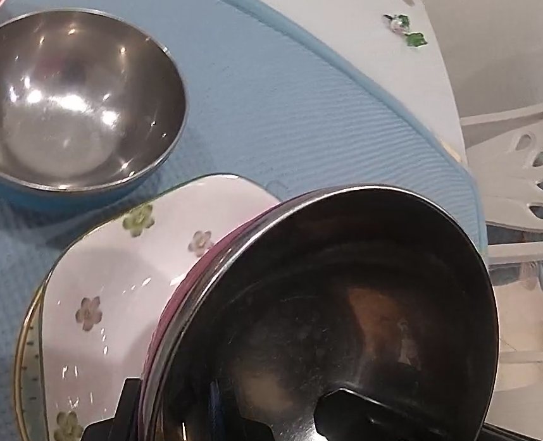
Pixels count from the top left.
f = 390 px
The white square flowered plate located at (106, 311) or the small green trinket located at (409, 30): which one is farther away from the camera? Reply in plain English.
Comparing how far the white square flowered plate located at (106, 311) and the small green trinket located at (409, 30) are from the camera, the farther is the small green trinket.
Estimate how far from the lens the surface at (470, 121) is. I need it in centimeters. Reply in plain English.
Along the camera's viewing axis, the surface at (470, 121) is 86.1 cm out.
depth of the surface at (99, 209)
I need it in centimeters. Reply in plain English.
The depth of the surface at (99, 209) is 20.6 cm.
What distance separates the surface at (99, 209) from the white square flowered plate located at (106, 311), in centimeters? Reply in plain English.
The distance from the surface at (99, 209) to the white square flowered plate located at (106, 311) is 7.2 cm.
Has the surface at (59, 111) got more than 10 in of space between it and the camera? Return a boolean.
false
